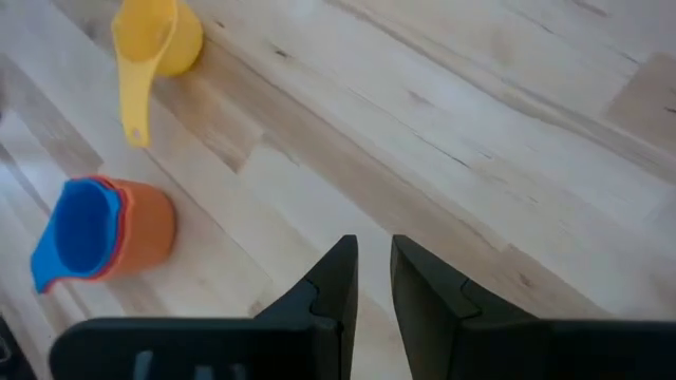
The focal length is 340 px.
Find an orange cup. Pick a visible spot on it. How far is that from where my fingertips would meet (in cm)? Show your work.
Where the fingertips would meet: pixel (375, 251), depth ≈ 10.9 cm
Orange cup: pixel (149, 223), depth ≈ 28.2 cm
Ahead = object depth − fingertip depth = 28.2 − 10.9 = 17.3 cm
Right of the fingertips ≈ -17.0 cm
Down from the fingertips ≈ 0.6 cm
Distance = √(ahead² + right² + down²) = √(17.3² + (-17.0)² + 0.6²) = 24.3 cm
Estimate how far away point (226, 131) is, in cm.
29.6
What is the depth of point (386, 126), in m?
0.244
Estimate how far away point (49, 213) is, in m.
0.379
